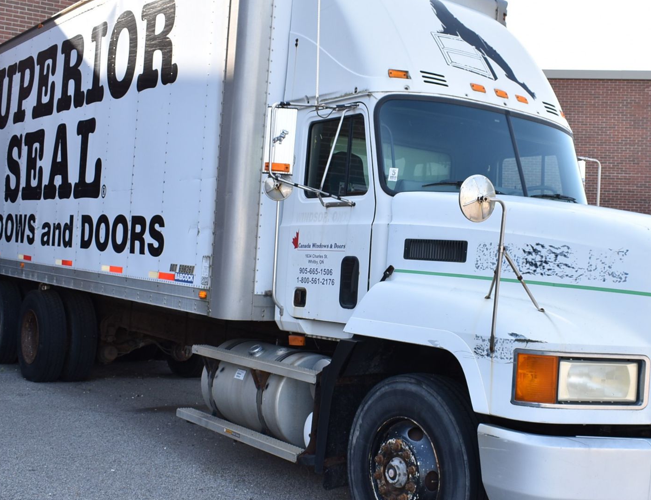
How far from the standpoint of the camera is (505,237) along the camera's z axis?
4.30 m

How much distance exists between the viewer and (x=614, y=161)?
22394mm

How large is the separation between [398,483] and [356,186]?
5.84ft

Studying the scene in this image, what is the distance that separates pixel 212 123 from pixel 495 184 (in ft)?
7.13

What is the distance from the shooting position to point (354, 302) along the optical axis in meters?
5.07

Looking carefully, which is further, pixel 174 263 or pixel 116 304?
pixel 116 304

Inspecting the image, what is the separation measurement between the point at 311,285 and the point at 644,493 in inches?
97.9

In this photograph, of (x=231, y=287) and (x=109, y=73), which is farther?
(x=109, y=73)

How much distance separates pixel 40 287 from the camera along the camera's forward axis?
9676 mm

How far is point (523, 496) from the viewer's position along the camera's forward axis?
3.72 m

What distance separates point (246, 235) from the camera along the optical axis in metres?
5.79

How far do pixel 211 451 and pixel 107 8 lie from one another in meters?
4.27

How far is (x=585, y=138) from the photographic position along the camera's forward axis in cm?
2251

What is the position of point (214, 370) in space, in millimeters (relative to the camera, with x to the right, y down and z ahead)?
(-850, 928, 6475)

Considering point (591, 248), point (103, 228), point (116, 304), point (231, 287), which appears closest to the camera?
point (591, 248)

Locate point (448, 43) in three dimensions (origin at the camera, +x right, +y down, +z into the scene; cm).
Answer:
(83, -140, 562)

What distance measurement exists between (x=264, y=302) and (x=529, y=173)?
2.00m

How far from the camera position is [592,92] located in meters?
22.4

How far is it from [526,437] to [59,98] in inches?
269

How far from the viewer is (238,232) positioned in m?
5.78

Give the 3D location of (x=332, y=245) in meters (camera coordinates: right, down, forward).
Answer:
(0.05, -0.03, 5.26)

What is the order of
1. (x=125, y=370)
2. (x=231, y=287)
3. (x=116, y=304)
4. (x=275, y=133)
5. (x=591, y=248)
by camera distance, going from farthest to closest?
1. (x=125, y=370)
2. (x=116, y=304)
3. (x=231, y=287)
4. (x=275, y=133)
5. (x=591, y=248)
